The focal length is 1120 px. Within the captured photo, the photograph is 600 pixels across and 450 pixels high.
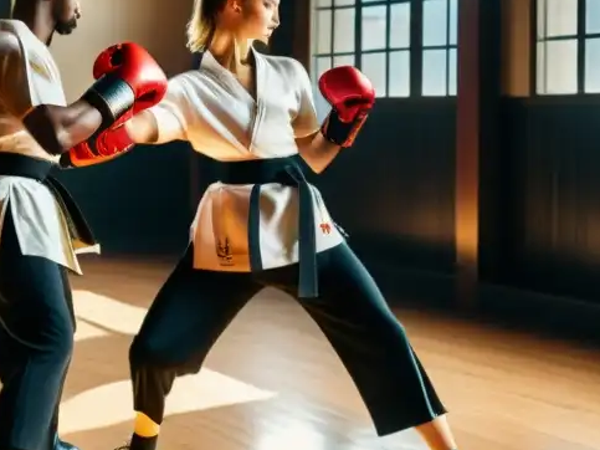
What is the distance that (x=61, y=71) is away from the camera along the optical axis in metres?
7.46

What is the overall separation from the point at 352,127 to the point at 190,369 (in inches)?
29.0

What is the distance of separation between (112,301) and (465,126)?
210 centimetres

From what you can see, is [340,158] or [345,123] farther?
[340,158]

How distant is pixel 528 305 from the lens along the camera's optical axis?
5.88m

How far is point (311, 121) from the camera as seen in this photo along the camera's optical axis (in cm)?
283

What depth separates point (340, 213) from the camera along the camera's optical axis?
732cm

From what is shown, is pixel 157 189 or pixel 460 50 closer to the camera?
pixel 460 50

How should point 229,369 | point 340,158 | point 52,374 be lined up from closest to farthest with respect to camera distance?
point 52,374 < point 229,369 < point 340,158

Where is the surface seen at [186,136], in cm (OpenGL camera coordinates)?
(-28, 22, -273)

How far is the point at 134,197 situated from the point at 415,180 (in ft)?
7.10

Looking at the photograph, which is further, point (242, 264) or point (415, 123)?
point (415, 123)

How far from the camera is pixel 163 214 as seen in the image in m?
8.01

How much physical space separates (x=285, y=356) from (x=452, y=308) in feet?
5.00

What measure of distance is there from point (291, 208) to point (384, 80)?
4.38 metres

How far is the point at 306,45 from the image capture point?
7.36 metres

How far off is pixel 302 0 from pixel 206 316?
495 cm

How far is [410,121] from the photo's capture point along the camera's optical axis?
6705 mm

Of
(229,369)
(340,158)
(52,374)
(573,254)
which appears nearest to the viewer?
(52,374)

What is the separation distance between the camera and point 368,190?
707cm

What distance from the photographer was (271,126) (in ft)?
8.76

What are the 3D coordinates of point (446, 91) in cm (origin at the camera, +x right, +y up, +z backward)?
(84, 77, -651)

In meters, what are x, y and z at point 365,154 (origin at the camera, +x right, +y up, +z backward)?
(0.41, 0.44, -7.04)
